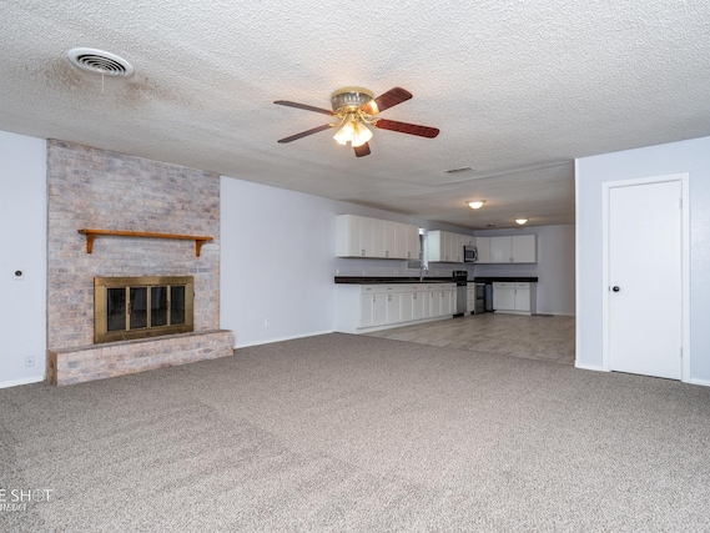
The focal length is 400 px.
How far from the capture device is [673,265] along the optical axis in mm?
4146

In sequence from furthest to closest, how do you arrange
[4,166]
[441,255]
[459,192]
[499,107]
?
[441,255] → [459,192] → [4,166] → [499,107]

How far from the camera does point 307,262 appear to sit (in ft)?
22.4

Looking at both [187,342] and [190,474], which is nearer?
[190,474]

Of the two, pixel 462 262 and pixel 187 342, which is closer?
pixel 187 342

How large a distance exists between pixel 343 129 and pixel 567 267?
9381mm

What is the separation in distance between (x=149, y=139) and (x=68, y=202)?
1137 millimetres

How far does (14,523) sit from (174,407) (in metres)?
1.49

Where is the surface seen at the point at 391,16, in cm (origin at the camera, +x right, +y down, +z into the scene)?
(18, -128, 205)

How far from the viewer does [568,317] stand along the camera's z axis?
32.2 ft

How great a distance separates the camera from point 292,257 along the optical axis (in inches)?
258

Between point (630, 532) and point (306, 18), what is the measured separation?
2804mm

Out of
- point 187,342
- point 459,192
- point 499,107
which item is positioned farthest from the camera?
point 459,192

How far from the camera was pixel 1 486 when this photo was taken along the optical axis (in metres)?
2.01

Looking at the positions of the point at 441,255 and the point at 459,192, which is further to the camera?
the point at 441,255

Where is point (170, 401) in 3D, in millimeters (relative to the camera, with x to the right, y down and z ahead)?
(-1564, 1141, 3358)

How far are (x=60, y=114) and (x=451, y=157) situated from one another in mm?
3827

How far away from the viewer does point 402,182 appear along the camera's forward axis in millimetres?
5909

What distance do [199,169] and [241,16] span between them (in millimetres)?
3485

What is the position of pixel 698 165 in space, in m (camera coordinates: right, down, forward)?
(3.38, -1.00, 3.99)

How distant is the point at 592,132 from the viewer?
379cm

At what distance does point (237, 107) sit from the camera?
10.5 ft

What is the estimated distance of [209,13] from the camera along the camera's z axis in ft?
6.64
